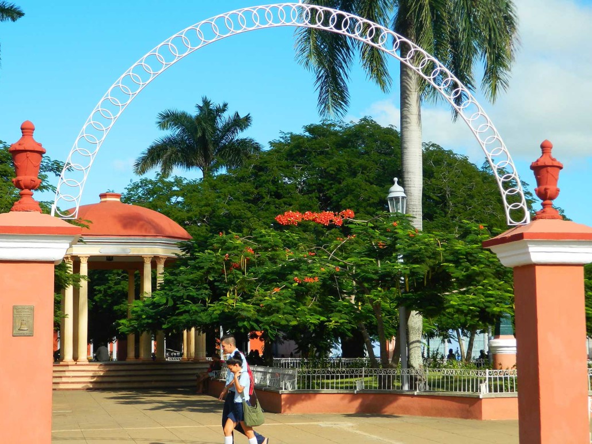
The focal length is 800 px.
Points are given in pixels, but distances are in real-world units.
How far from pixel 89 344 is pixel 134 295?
56.9ft

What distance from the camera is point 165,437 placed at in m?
13.0

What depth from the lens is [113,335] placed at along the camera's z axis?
43.6m

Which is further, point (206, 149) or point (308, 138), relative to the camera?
point (206, 149)

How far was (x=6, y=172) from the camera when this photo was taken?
22616 mm

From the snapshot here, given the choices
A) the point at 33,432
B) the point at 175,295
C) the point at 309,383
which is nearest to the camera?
the point at 33,432

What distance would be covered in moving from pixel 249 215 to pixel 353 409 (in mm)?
16096

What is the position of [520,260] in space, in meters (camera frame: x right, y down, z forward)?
(2.43, 0.41, 8.72)

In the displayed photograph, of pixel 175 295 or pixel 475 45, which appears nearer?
pixel 475 45

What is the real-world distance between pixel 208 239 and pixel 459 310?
35.4ft

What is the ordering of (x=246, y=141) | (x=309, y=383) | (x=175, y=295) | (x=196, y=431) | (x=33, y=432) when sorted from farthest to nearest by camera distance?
(x=246, y=141)
(x=175, y=295)
(x=309, y=383)
(x=196, y=431)
(x=33, y=432)

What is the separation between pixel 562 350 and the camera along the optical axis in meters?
8.42

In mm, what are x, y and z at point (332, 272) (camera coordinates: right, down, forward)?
(729, 999, 16009)

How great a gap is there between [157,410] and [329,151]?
57.5 ft

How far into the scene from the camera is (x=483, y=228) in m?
15.6

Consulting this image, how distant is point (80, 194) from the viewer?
1013 cm

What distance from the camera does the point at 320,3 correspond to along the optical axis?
18561 millimetres

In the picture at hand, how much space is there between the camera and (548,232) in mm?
8473

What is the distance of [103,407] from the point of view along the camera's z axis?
64.0 ft

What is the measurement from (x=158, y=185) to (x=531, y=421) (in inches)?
1254

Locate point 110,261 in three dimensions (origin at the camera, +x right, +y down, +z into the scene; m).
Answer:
(-7.38, 1.56, 31.82)

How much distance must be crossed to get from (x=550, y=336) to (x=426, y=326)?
15.7 meters

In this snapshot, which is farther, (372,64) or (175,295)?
(175,295)
